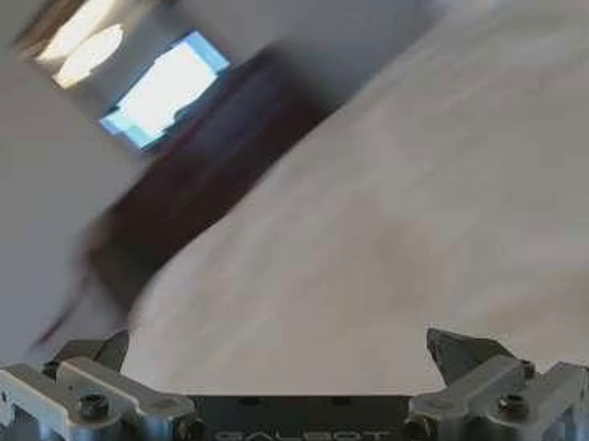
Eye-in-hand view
Query: At what distance from the camera does the bed located at (514, 193) appear? Answer in a sentence.
Result: The bed located at (514, 193) sits about 1.6 feet away.
Query: Quick one: depth of the spot at pixel (522, 47)? Answer in a sentence.
Result: Its depth is about 2.2 feet.
Query: Distance of the spot at pixel (150, 210) from the lens? Tell me briefly.
Result: Approximately 10.3 feet.
Query: Could you estimate how far the dark dresser located at (201, 185) is from the camera? Answer in a sentence.
Result: Its depth is about 10.2 feet.
Query: What's the distance from my viewpoint to the spot at pixel (194, 190)? Tell me briefly.
Result: Close to 10.2 feet.
Query: The spot at pixel (166, 0) and the spot at pixel (522, 47): distance? Answer in a sentence.
Result: I get 9.7 feet.
